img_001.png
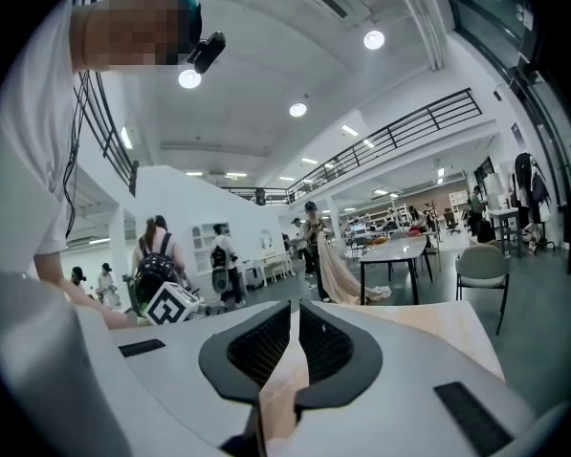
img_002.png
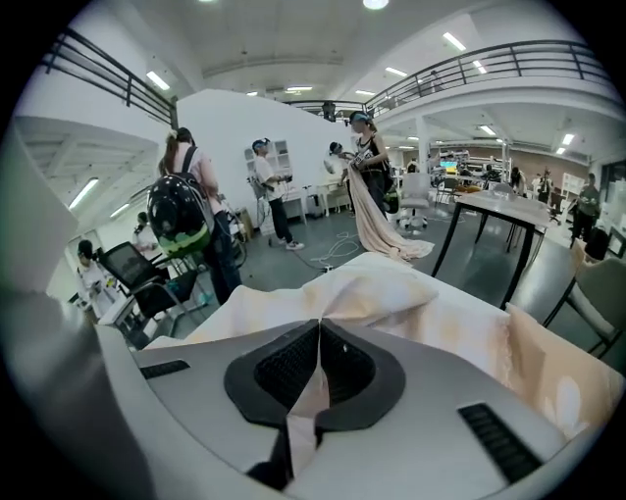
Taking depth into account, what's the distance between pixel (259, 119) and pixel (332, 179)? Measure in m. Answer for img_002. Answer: 2.15m.
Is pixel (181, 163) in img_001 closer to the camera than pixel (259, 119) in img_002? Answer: No.
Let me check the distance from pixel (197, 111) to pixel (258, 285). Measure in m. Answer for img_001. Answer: 5.86m.
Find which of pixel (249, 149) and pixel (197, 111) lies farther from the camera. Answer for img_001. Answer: Pixel (249, 149).
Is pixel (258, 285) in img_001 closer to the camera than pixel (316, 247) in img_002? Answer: No.
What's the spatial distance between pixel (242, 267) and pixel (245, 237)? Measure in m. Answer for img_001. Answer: 0.81m.
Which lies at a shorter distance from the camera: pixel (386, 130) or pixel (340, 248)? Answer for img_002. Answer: Pixel (340, 248).
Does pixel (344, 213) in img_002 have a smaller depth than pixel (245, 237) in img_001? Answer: Yes.
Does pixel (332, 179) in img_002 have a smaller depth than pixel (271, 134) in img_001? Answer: Yes.
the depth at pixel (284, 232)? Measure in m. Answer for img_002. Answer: 2.22m.
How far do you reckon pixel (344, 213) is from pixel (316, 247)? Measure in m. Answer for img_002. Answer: 1.66m.
